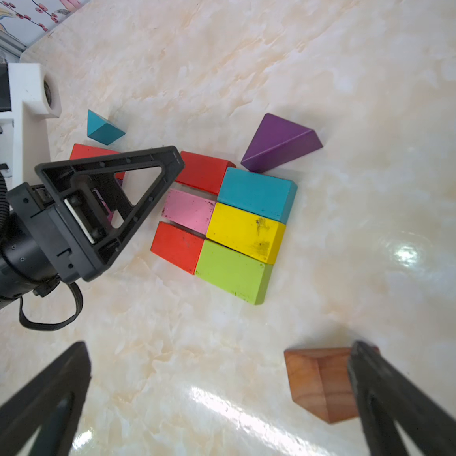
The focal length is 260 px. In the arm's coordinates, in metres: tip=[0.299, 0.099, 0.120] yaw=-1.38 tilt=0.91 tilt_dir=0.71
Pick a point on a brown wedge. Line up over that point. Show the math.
Brown wedge: at (319, 384)
Where the gripper would land: (304, 328)
Offset right in the image ≈ 0.014 m
Offset up in the image ≈ -0.023 m
Image right, in the arm's axes = (cos(yaw), sin(yaw)) = (cos(-1.38), sin(-1.38)) = (0.190, -0.982)
Image up, in the arm's axes = (-sin(yaw), cos(yaw)) = (0.982, 0.190)
Move = offset right × image right + offset up × image up = 0.014 × (0.190, -0.982) + (-0.023) × (0.982, 0.190) = (-0.020, -0.018) m
Target = tip + move = (0.299, 0.099) + (-0.020, -0.018) = (0.279, 0.081) m
Distance to move = √((-0.020)² + (-0.018)²) = 0.027 m
Lined up before the move (within 0.02 m)? 0.027 ≥ 0.02, so no
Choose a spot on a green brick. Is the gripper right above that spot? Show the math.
Green brick: at (233, 271)
Where the gripper would land: (304, 328)
Offset right in the image ≈ -0.049 m
Offset up in the image ≈ 0.037 m
Image right, in the arm's axes = (cos(yaw), sin(yaw)) = (cos(-1.38), sin(-1.38)) = (0.190, -0.982)
Image up, in the arm's axes = (-sin(yaw), cos(yaw)) = (0.982, 0.190)
Move = offset right × image right + offset up × image up = -0.049 × (0.190, -0.982) + 0.037 × (0.982, 0.190) = (0.027, 0.055) m
Target = tip + move = (0.299, 0.099) + (0.027, 0.055) = (0.326, 0.154) m
Distance to move = √(0.027² + 0.055²) = 0.061 m
Lined up (within 0.02 m)? 0.061 ≥ 0.02, so no
